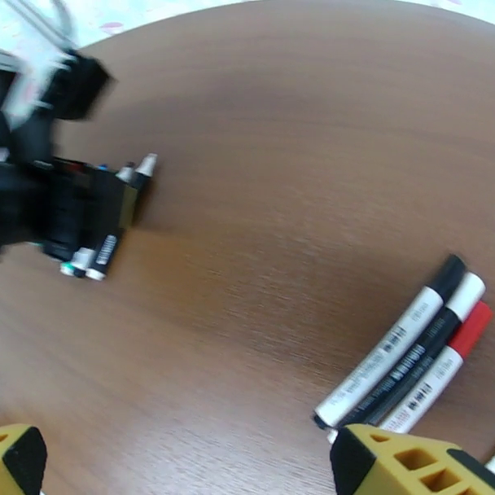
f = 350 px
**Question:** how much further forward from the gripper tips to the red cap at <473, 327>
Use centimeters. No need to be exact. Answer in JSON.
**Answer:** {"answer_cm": 7}

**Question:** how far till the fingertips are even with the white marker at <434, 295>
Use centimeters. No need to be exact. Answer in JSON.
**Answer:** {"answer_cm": 9}

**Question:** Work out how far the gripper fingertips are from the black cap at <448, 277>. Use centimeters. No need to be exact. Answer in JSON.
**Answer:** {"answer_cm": 19}

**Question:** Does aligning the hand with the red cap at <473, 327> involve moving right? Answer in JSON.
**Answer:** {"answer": true}

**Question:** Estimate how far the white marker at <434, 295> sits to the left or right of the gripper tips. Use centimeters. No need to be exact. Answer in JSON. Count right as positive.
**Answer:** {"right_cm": 15}

